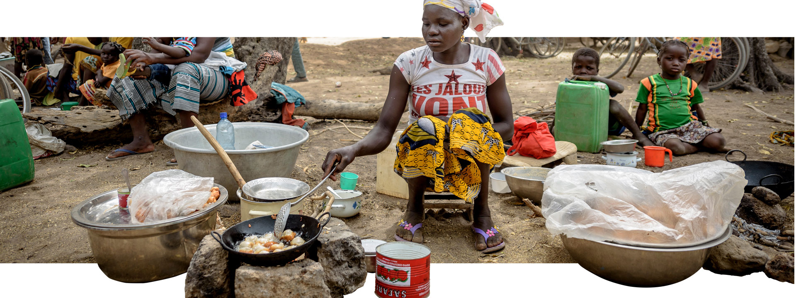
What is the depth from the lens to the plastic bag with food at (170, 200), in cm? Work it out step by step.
Edge pixels: (127, 202), (213, 185)
True size across the line of sight ≈ 40.7 cm
Size in pixels = √((213 − 127)² + (202 − 185)²) = 88 px
Focal length ≈ 520 px
Distance = focal length × true size ÷ size in pixels = 520 × 40.7 ÷ 88 = 240.5 cm
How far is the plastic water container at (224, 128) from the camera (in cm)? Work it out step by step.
Edge pixels: (223, 112), (225, 149)
True size across the line of sight ≈ 26.6 cm
Size in pixels = √((225 − 223)² + (149 − 112)²) = 37 px
Distance = focal length × true size ÷ size in pixels = 520 × 26.6 ÷ 37 = 373.8 cm
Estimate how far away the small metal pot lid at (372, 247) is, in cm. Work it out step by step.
Edge pixels: (361, 240), (386, 242)
True size across the line of sight ≈ 13.2 cm
Size in pixels = √((386 − 361)² + (242 − 240)²) = 25 px
Distance = focal length × true size ÷ size in pixels = 520 × 13.2 ÷ 25 = 274.6 cm
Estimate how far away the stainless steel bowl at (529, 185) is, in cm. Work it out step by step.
Edge pixels: (501, 170), (550, 170)
True size across the line of sight ≈ 32.8 cm
Size in pixels = 550 − 501 = 49 px
Distance = focal length × true size ÷ size in pixels = 520 × 32.8 ÷ 49 = 348.1 cm
